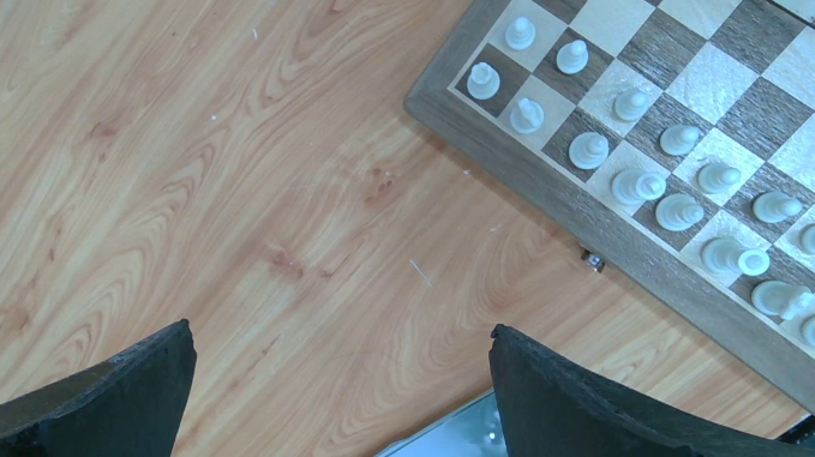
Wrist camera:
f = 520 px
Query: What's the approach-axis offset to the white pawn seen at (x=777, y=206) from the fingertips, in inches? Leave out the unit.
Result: 4.1
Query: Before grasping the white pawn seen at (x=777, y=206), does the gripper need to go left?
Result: No
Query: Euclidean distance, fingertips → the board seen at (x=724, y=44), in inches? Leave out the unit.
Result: 10.2
